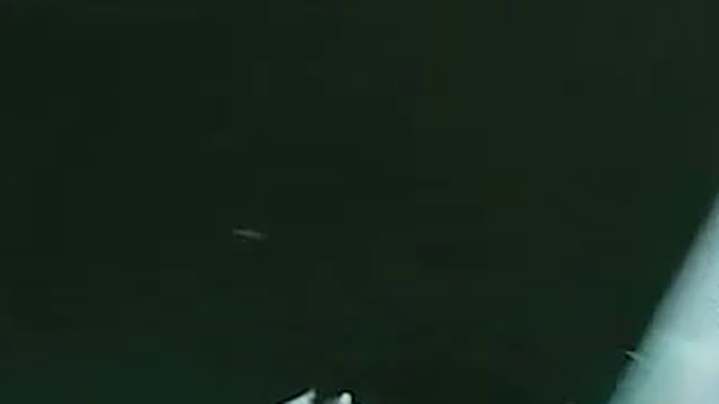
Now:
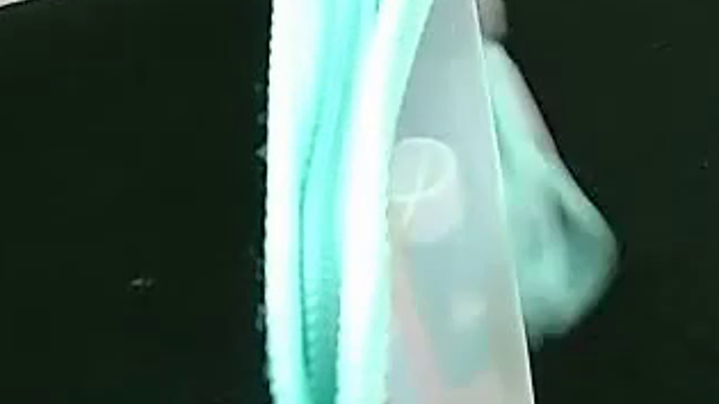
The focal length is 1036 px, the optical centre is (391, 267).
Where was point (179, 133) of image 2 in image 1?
[303, 96]
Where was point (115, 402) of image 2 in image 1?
[212, 341]
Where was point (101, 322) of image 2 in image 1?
[208, 264]
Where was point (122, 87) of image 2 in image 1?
[254, 45]
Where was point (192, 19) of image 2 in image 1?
out of view
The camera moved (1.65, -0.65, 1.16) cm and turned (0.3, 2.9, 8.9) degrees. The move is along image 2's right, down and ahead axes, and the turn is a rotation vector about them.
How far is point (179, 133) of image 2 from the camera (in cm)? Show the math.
Same point in image 1: (303, 96)
Lens distortion: small
With the camera's turn undone = (303, 96) rotated by (-0.3, -2.9, -8.9) degrees = (225, 120)
Disparity in x = 225 − 179 = 46 px
Pixels from centre = 225 − 391 = -166 px
Depth = (focal length × move right − pixels from centre × move ahead) / disparity = (1036 × 1.65 − (-166) × 1.16) / 46 = (1709.4 − (-192.56)) / 46 = 1901.96 / 46 = 41.3 cm
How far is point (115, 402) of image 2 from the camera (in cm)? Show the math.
Same point in image 1: (212, 341)
Lens distortion: small
With the camera's turn undone = (212, 341) rotated by (-0.3, -2.9, -8.9) degrees = (172, 378)
Disparity in x = 172 − 115 = 57 px
Pixels from centre = 172 − 391 = -219 px
Depth = (focal length × move right − pixels from centre × move ahead) / disparity = (1036 × 1.65 − (-219) × 1.16) / 57 = (1709.4 − (-254.04)) / 57 = 1963.44 / 57 = 34.4 cm
